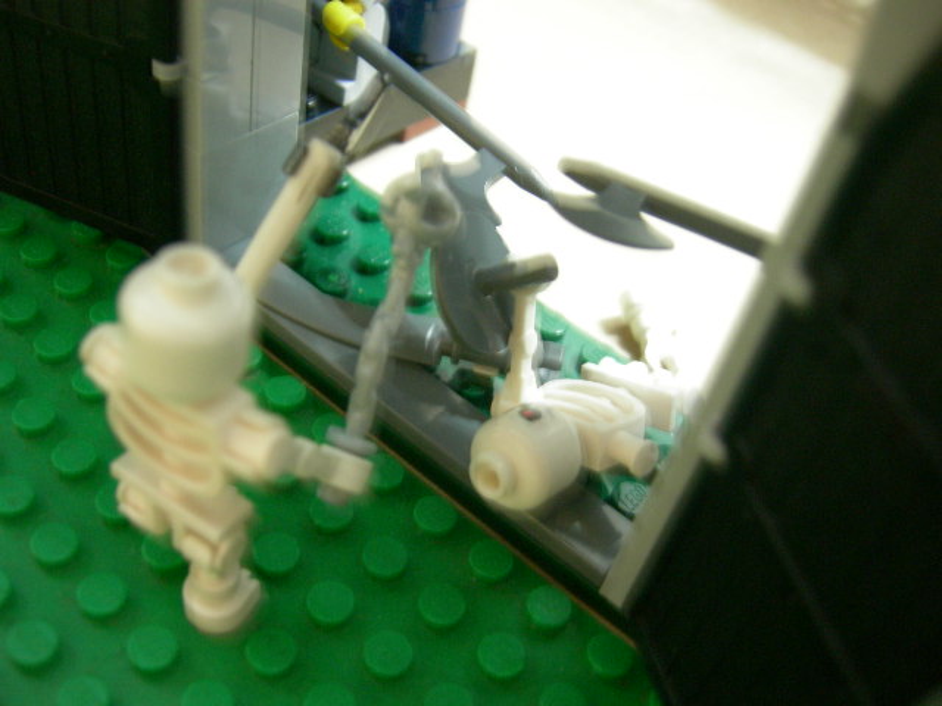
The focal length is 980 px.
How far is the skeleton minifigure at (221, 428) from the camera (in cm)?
9.1
